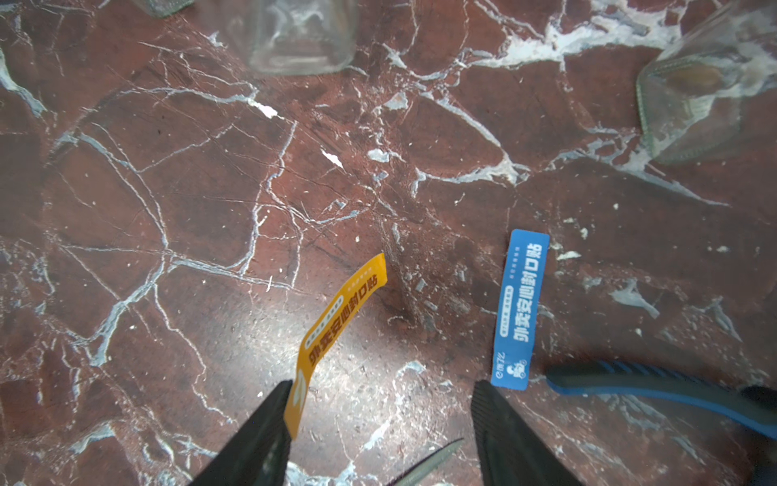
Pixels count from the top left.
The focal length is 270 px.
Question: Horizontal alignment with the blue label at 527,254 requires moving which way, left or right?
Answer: right

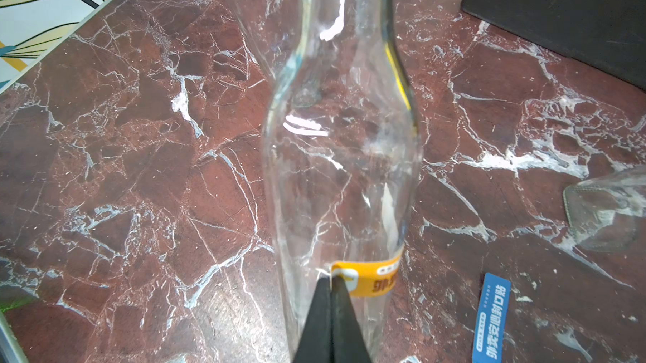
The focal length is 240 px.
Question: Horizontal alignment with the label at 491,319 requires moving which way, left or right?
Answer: right

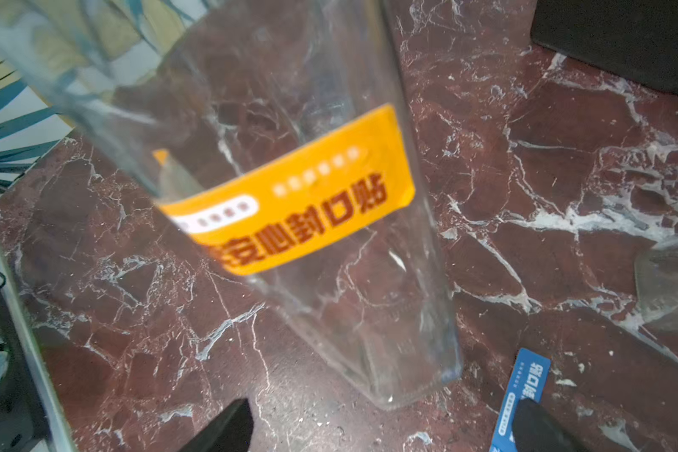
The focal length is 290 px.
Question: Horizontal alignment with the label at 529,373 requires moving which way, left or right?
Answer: right

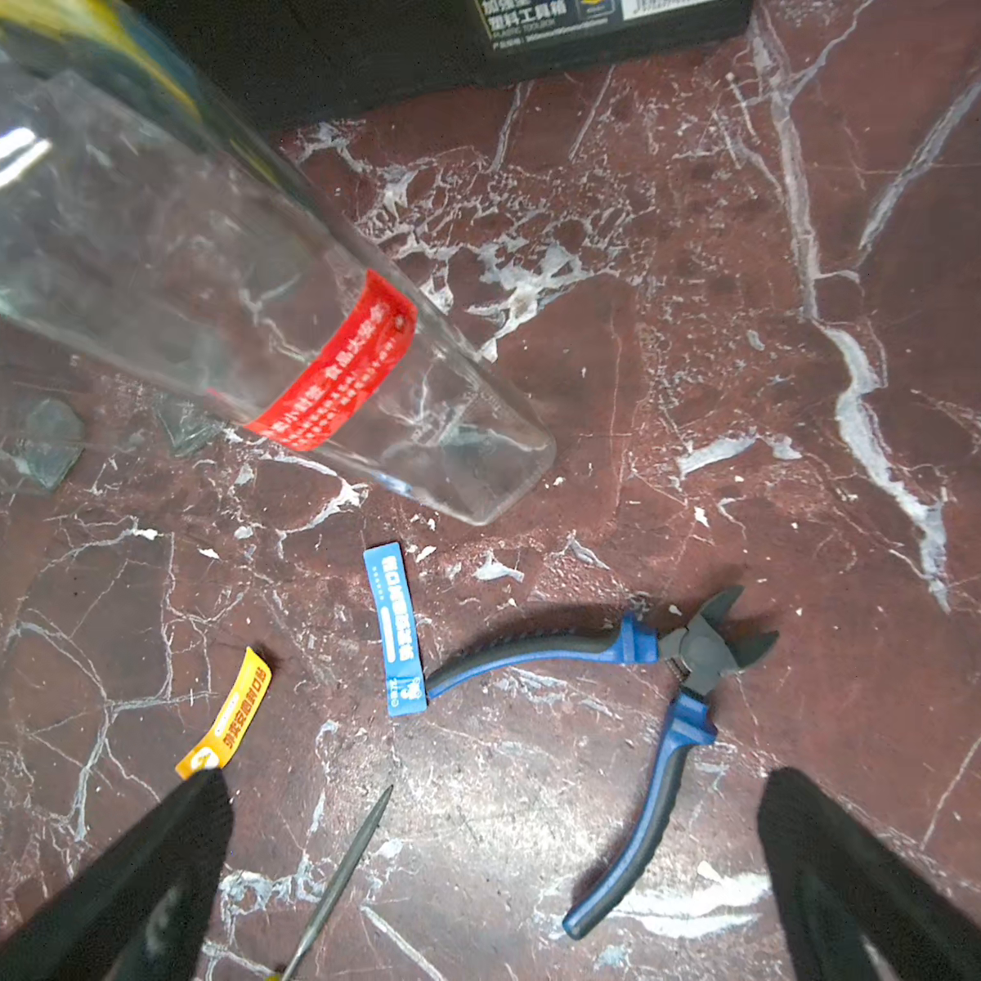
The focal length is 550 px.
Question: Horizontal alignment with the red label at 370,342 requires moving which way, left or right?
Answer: left

